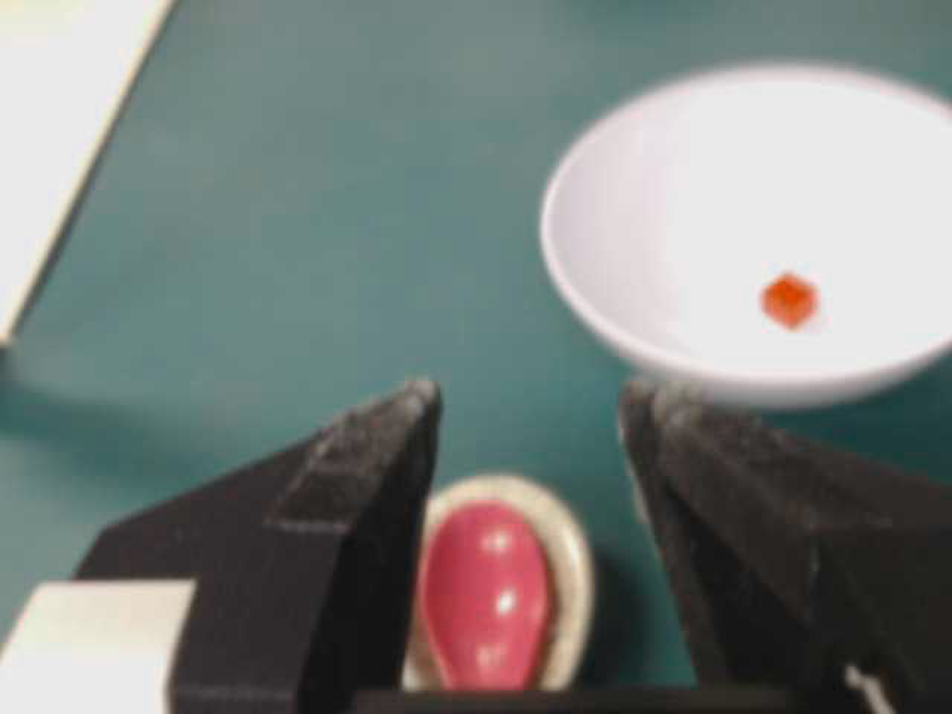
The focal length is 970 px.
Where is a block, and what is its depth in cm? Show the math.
Position in the image: (790, 299)
Edge pixels: (773, 317), (808, 282)
Size in the image = sqrt((808 - 773)**2 + (317 - 282)**2) = 49 px
Real size ~ 1.8 cm
Depth = focal length * real size / size in the image = 970 * 1.8 / 49 = 35.6 cm
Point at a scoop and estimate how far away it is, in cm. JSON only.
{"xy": [485, 595], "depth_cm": 29.4}
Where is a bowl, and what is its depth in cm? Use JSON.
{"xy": [655, 223], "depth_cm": 39.5}
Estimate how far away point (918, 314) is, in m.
0.34
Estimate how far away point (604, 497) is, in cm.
34.3
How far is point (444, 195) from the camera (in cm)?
47.5
